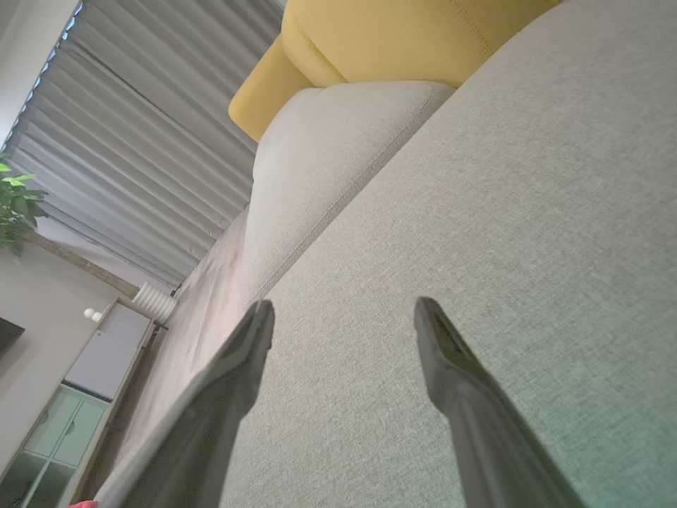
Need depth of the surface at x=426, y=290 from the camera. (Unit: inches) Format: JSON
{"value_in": 8.4}
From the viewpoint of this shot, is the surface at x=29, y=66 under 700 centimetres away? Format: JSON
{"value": true}
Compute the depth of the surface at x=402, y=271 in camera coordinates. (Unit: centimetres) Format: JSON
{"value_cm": 24.4}
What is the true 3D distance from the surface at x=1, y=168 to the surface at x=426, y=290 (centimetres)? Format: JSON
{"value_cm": 384.0}
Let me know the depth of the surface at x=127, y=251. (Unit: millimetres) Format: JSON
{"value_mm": 3753}
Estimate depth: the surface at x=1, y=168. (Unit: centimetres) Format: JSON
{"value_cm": 276.3}
